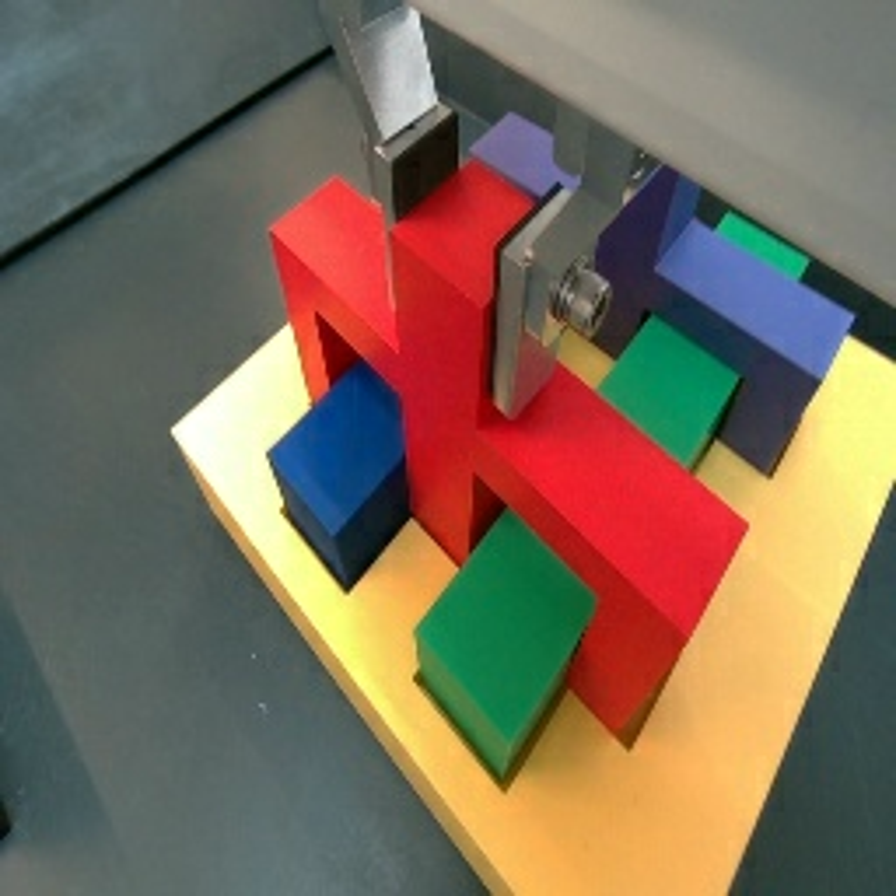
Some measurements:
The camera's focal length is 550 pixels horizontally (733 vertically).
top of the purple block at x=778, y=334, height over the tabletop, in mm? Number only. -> 97
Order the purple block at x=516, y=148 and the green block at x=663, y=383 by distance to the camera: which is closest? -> green block
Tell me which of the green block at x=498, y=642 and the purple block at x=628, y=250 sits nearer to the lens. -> green block
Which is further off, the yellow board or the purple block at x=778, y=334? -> purple block
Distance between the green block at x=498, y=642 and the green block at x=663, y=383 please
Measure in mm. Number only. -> 98
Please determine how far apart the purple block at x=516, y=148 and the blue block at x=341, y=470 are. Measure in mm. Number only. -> 137
